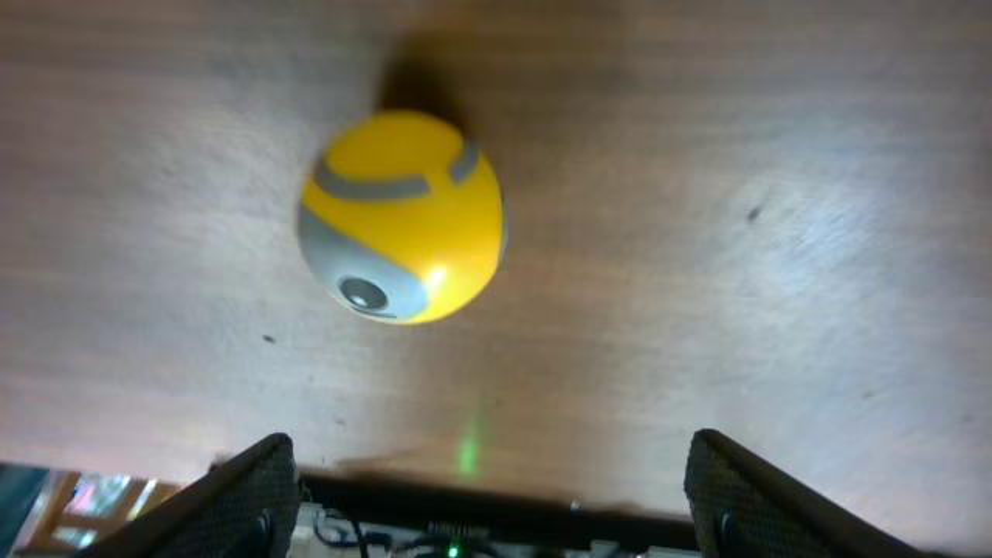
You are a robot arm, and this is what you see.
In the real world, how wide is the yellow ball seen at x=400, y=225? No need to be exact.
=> 52 millimetres
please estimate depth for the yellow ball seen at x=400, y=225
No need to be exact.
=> 117 millimetres
